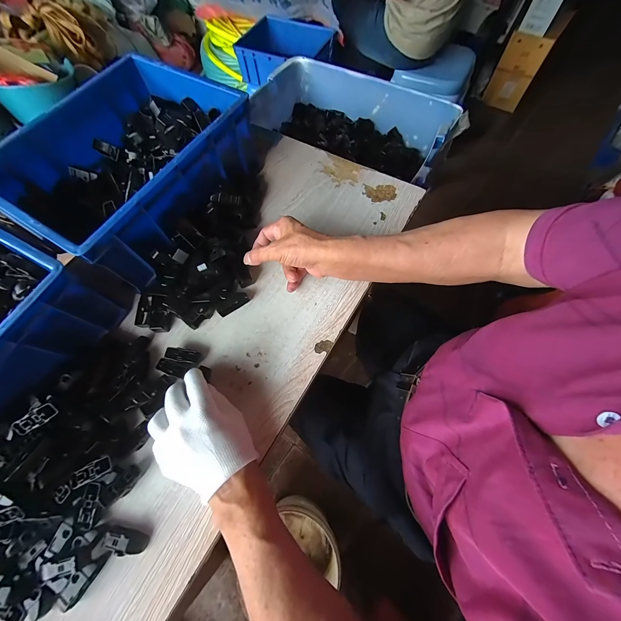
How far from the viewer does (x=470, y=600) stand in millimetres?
215

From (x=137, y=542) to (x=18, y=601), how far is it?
11.2 centimetres

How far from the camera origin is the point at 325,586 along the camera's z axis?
0.275 m

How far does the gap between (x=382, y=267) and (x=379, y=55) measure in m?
1.264

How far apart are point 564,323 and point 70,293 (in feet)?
1.712

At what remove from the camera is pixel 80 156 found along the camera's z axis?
18.16 inches

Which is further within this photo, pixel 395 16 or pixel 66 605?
pixel 395 16

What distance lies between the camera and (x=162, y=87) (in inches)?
18.75

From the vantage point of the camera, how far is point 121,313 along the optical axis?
1.357 feet

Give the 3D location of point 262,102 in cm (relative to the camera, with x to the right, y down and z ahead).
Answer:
(-13.6, -59.2, 76.9)

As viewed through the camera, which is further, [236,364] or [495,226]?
[236,364]

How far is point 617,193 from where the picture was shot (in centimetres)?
109.8

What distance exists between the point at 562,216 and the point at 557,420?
0.200 meters

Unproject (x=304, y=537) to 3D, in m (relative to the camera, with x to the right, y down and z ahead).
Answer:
(-0.020, 0.729, 0.868)

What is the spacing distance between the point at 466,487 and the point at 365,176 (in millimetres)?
491

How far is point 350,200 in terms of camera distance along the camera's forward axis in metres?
0.485

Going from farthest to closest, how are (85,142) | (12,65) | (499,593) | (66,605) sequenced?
1. (12,65)
2. (85,142)
3. (66,605)
4. (499,593)

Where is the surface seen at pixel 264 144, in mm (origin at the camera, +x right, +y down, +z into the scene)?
(-92, -331, 539)

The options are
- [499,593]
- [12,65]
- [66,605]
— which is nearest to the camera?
[499,593]

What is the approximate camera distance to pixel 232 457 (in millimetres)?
292

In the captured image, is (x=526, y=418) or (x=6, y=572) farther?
(x=6, y=572)

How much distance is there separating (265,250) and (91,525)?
380 millimetres

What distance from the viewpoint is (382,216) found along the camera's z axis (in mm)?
470
